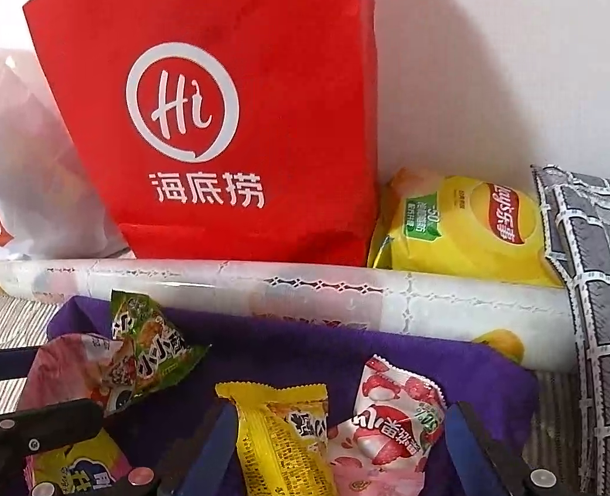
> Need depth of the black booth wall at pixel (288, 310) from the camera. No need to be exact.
I can't see the black booth wall here.
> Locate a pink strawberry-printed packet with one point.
(381, 440)
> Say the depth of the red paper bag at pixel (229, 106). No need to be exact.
Depth: 8 inches.
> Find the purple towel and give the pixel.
(311, 358)
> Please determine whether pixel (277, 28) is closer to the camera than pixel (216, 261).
Yes
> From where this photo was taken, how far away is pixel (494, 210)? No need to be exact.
Looks like 10 inches.
